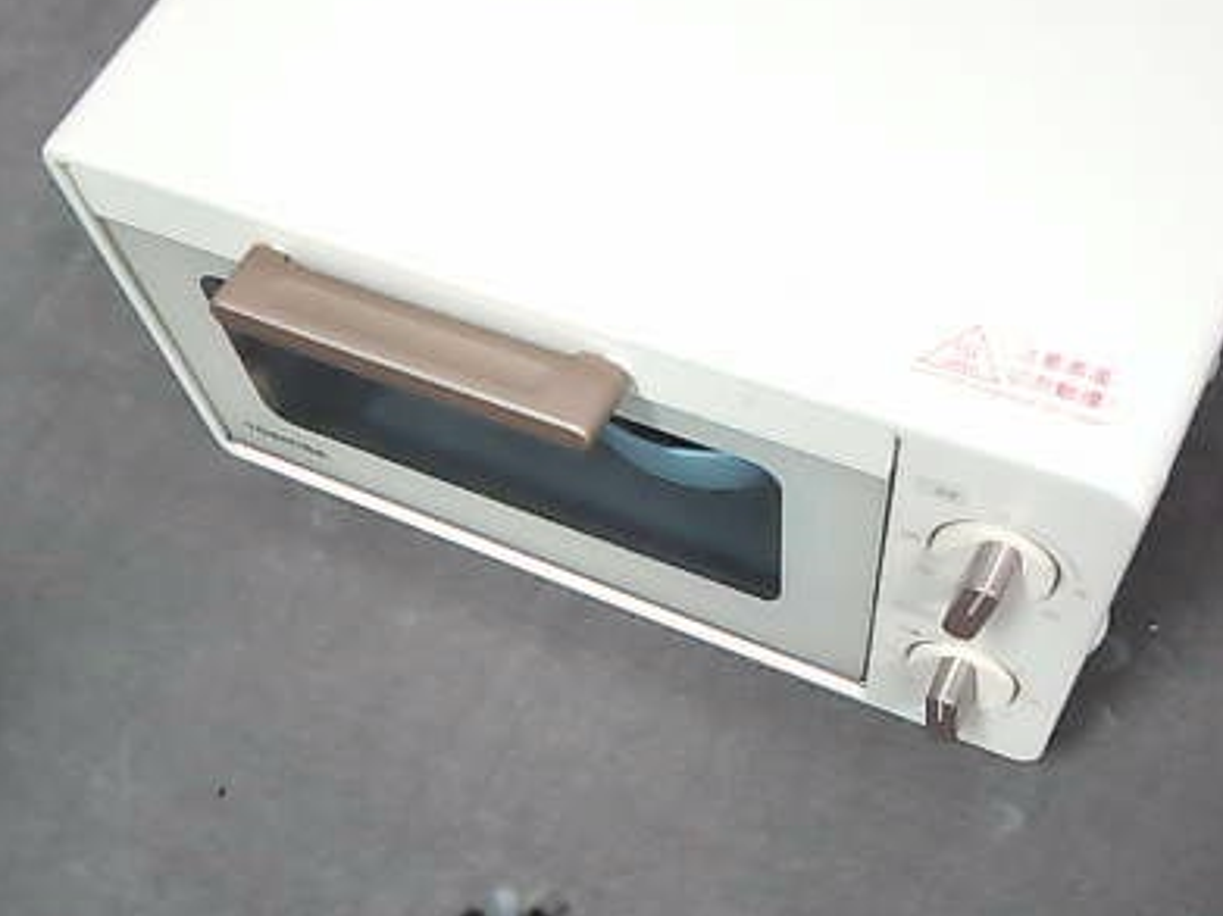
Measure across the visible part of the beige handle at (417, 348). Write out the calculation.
Actual size: about 2.6 cm
Opposite edges: (404, 390), (430, 310)
Size in the image = sqrt((430 - 404)^2 + (390 - 310)^2) = 84 px
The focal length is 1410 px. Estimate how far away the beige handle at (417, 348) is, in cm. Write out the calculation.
Distance from the camera = focal length * actual size / size in the image = 1410 * 2.6 / 84 = 43.6 cm
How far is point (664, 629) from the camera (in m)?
0.574
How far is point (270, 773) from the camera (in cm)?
57.2
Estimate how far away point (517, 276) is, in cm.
40.3
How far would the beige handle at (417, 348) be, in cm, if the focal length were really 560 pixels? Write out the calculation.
Distance from the camera = focal length * actual size / size in the image = 560 * 2.6 / 84 = 17.3 cm
